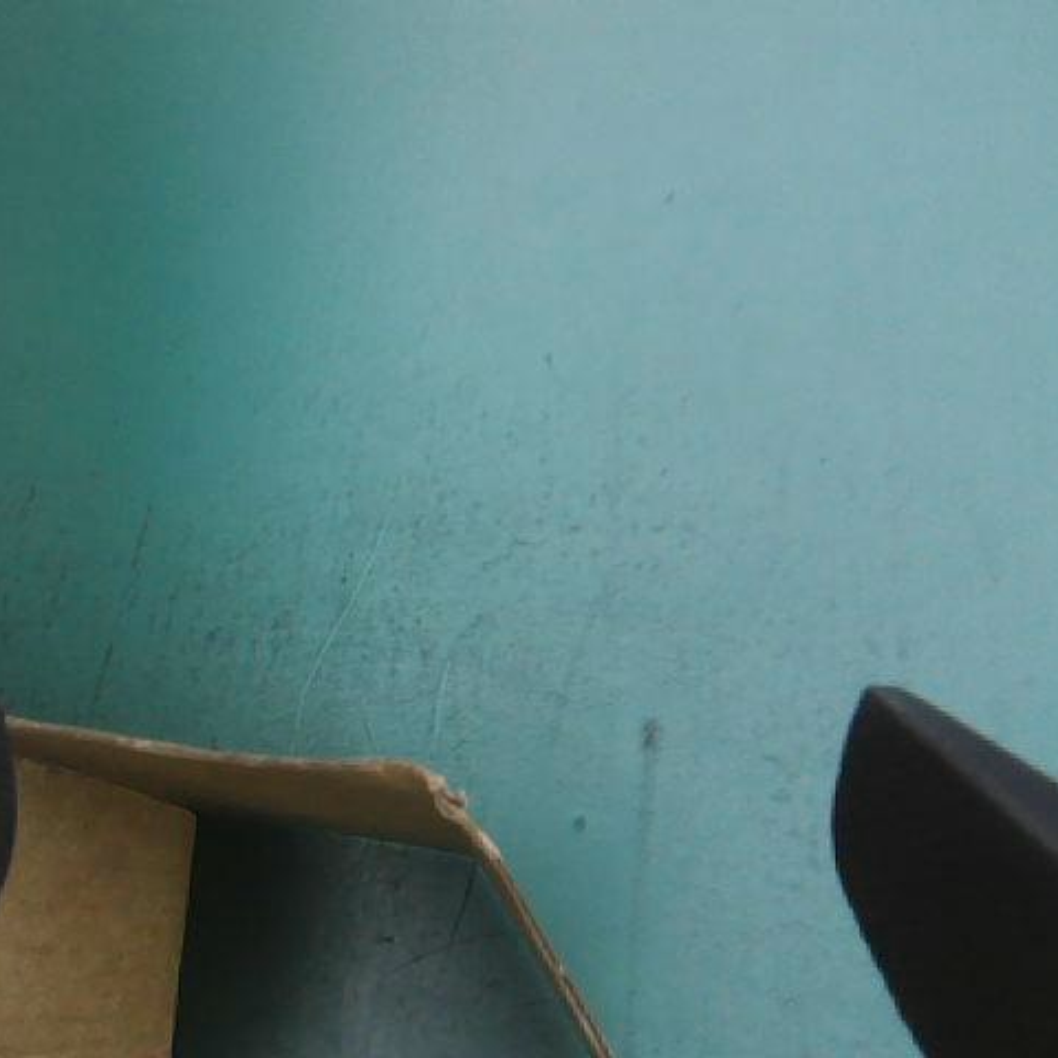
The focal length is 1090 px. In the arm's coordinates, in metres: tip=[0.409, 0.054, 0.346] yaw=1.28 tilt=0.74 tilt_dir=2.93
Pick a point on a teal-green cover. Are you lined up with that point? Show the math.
Teal-green cover: at (477, 331)
Spot straight below the gripper: (465, 861)
Offset right in the image ≈ 0.005 m
Offset up in the image ≈ 0.199 m
Image right, in the arm's axes = (cos(yaw), sin(yaw)) = (cos(1.28), sin(1.28)) = (0.287, 0.958)
Image up, in the arm's axes = (-sin(yaw), cos(yaw)) = (-0.958, 0.287)
Move = offset right * image right + offset up * image up = 0.005 * (0.287, 0.958) + 0.199 * (-0.958, 0.287) = (-0.189, 0.062) m
Target = tip + move = (0.409, 0.054) + (-0.189, 0.062) = (0.220, 0.116) m
Distance to move = sqrt((-0.189)^2 + 0.062^2) = 0.199 m
Lined up (within 0.02 m)? 0.199 >= 0.02, so no
